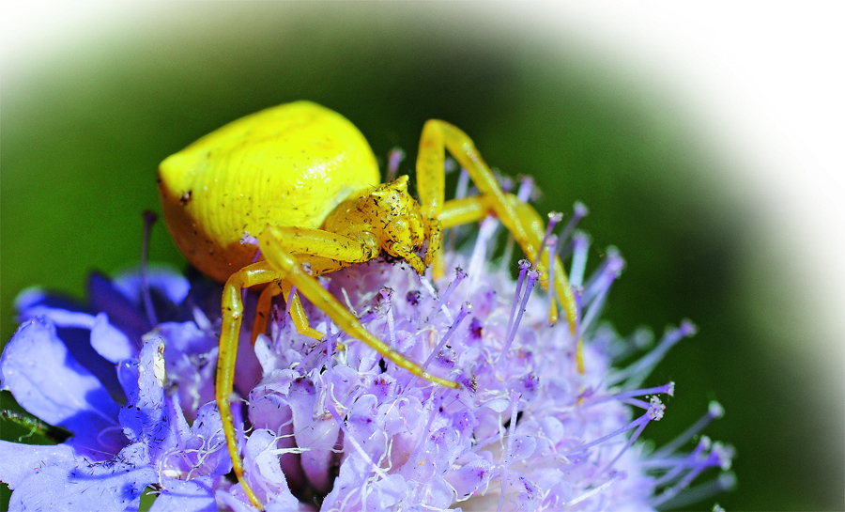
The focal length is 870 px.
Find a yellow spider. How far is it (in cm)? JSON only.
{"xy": [319, 222], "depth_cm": 2.7}
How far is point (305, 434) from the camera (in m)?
0.025
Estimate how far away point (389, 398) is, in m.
0.025
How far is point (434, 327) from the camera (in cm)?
2.7
